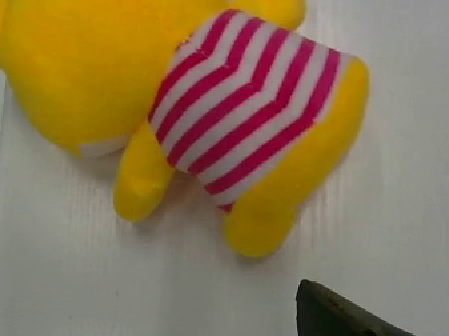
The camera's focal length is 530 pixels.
### Is the plush lost if only the right half of the frame is kept?
yes

### If the image were mistakenly rotated a full 360 degrees, which side of centre would the plush land on, left or right?
left

